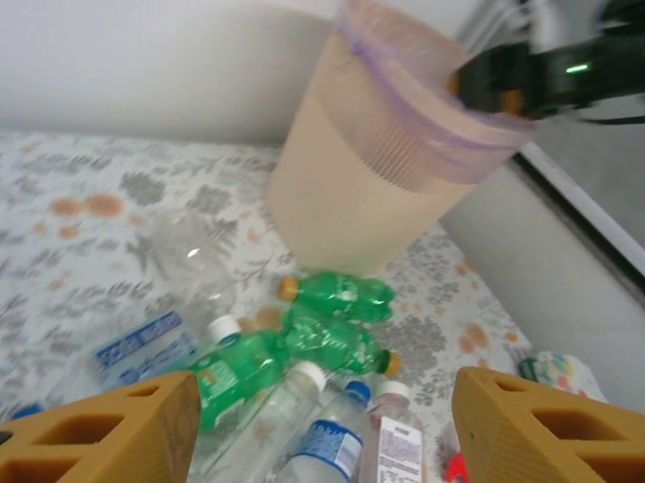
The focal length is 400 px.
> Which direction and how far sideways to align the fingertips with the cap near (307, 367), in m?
Close to 0.016 metres left.
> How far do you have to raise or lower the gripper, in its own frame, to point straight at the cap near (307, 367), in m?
Move the gripper 0.226 metres down.
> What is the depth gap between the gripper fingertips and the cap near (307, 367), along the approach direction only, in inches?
About 9.8 inches.
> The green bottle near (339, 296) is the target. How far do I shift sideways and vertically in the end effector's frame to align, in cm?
You'd move 2.0 centimetres right and 20.1 centimetres down.
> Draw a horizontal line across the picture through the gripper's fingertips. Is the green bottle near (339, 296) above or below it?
In the picture, the green bottle near (339, 296) is above the gripper's fingertips.
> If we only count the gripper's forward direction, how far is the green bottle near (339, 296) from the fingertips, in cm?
The green bottle near (339, 296) is 34.7 centimetres ahead.
